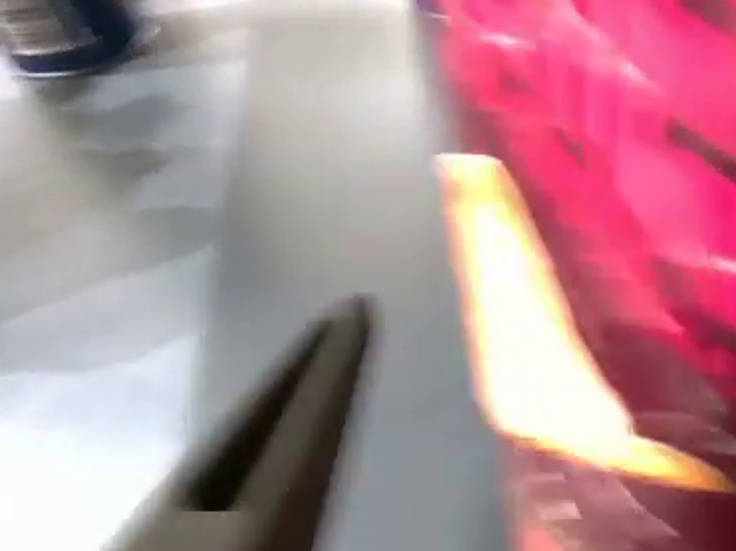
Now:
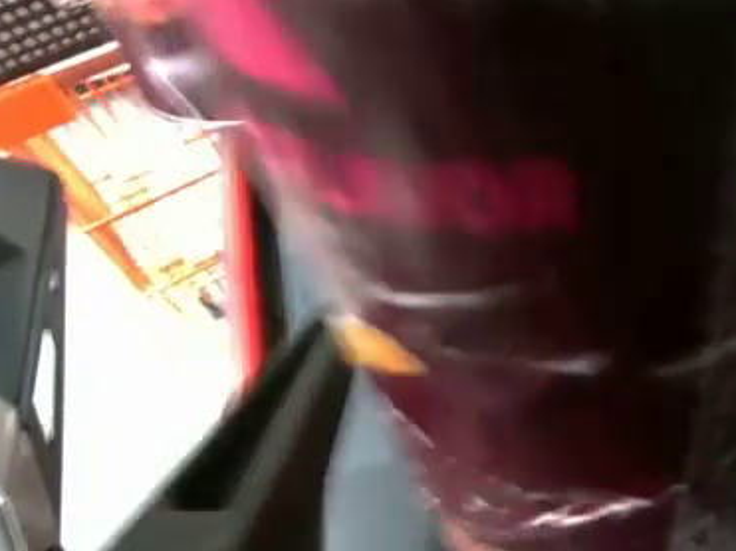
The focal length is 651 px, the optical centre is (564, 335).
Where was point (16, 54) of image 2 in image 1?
out of view
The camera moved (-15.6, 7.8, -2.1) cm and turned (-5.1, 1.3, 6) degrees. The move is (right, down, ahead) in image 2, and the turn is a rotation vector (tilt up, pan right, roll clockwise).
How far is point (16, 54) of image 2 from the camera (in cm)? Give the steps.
Same point in image 1: out of view, so can't triangulate
Depth by eye: about 51.1 cm
